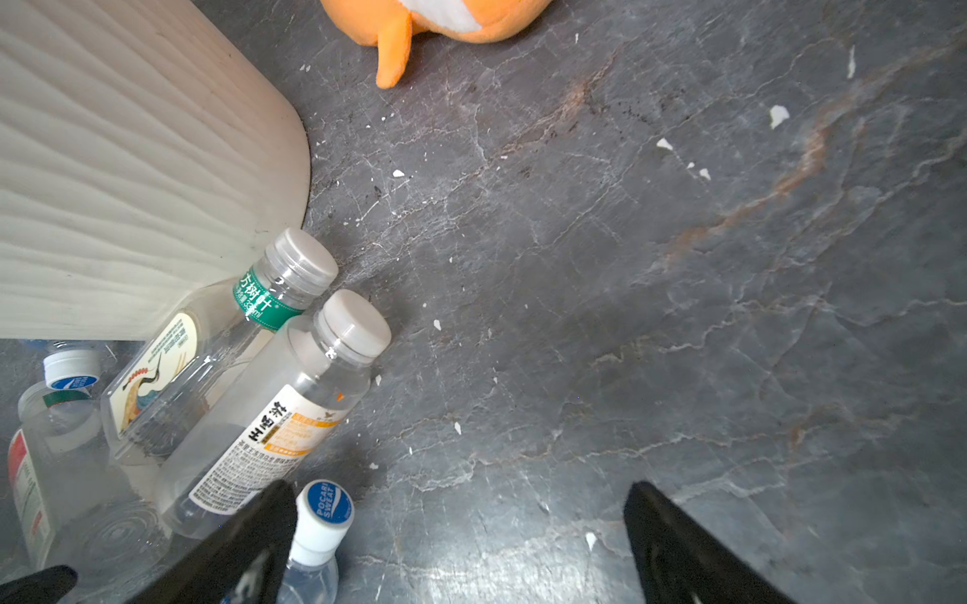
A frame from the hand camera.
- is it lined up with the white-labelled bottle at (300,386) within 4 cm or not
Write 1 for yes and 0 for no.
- 0
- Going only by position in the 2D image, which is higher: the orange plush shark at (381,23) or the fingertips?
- In the 2D image, the orange plush shark at (381,23) appears higher than the fingertips.
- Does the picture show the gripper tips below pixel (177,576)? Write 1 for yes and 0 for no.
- 0.
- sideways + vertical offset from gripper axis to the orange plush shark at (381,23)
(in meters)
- Move the gripper 0.047 m left and 0.138 m up.
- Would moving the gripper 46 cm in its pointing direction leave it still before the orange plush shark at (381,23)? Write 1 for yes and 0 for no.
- 0
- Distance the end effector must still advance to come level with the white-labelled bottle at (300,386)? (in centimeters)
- Around 7.1 cm to go.
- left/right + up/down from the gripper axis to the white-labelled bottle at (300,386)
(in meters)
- You'd move 0.078 m left and 0.023 m down.
